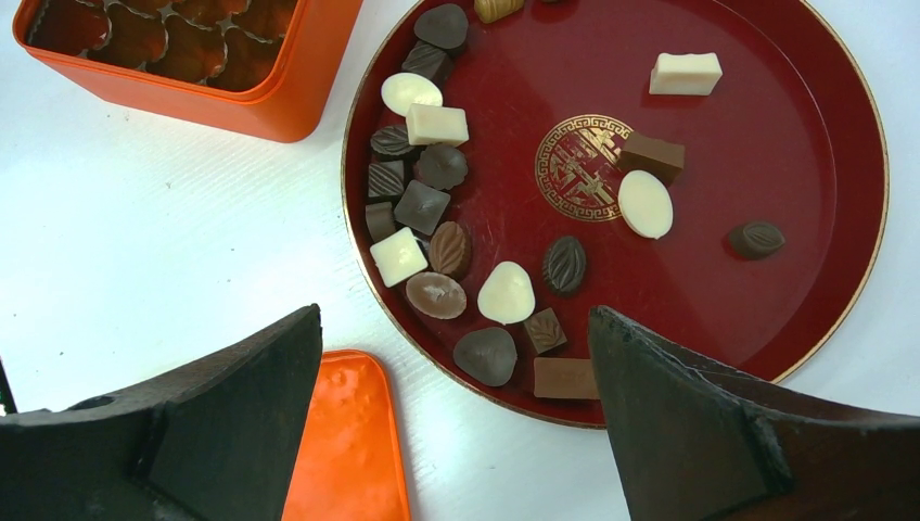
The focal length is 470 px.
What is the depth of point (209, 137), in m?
0.325
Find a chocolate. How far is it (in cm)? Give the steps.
Position in the image: (484, 352)
Edges: (464, 336), (512, 370)
Size in pixels = sqrt((512 - 464)**2 + (370 - 336)**2) = 59 px
Physical size ~ 3.2 cm
Depth = focal length * physical size / size in pixels = 470 * 3.2 / 59 = 25.5 cm
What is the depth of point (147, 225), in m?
0.318
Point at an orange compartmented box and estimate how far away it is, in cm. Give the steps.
Position in the image: (225, 64)
Edges: (56, 71), (336, 71)
Size in pixels = 336 - 56 = 280 px
Physical size ~ 17.4 cm
Depth = focal length * physical size / size in pixels = 470 * 17.4 / 280 = 29.2 cm
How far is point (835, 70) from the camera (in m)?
0.266
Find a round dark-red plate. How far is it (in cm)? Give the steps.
Position in the image: (780, 136)
Edges: (347, 213), (884, 213)
Size in pixels = 884 - 347 = 537 px
Physical size ~ 29.1 cm
Depth = focal length * physical size / size in pixels = 470 * 29.1 / 537 = 25.5 cm
